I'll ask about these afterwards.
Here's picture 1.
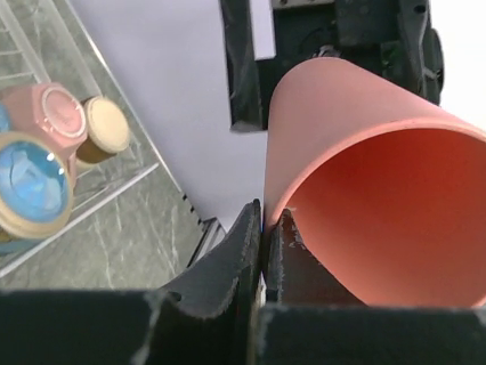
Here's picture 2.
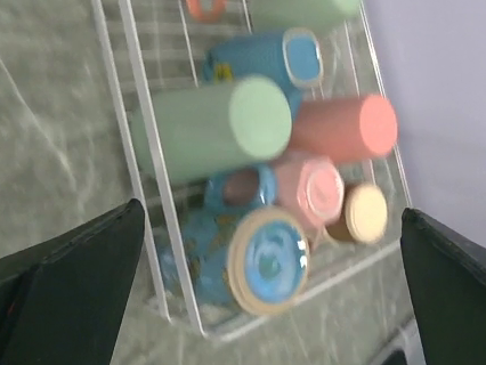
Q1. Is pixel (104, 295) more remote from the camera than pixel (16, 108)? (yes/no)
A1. No

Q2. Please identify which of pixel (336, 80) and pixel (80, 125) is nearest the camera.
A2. pixel (80, 125)

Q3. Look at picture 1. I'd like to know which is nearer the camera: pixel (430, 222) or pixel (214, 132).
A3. pixel (430, 222)

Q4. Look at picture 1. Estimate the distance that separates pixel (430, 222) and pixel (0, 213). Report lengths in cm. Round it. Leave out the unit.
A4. 27

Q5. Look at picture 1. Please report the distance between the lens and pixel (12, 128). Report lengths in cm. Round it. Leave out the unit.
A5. 37

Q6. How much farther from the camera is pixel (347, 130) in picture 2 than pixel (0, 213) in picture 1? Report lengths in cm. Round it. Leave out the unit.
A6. 9

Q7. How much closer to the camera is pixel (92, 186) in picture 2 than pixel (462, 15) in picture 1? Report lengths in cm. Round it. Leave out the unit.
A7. 27

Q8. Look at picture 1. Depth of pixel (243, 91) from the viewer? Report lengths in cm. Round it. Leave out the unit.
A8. 25

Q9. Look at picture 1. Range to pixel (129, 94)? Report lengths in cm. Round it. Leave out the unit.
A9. 85

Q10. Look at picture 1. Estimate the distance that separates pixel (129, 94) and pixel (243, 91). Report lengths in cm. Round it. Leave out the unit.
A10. 64

